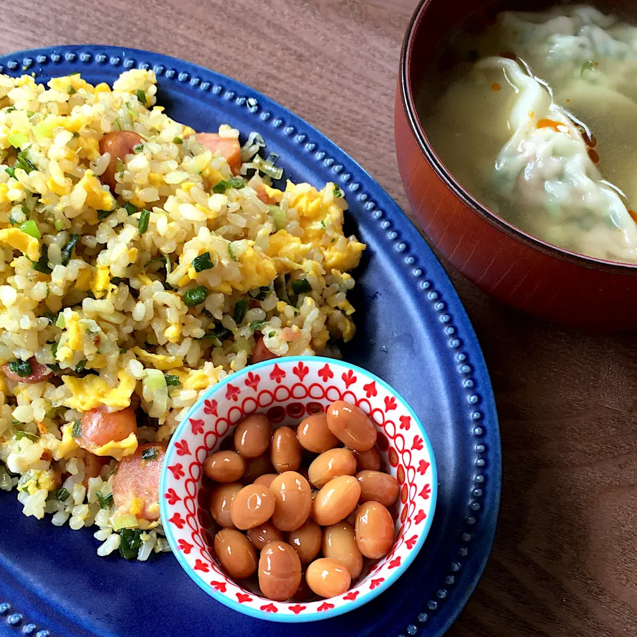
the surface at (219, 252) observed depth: 13.2 inches
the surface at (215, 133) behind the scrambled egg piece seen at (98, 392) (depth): 2.3 inches
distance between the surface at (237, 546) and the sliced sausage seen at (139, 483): 1.7 inches
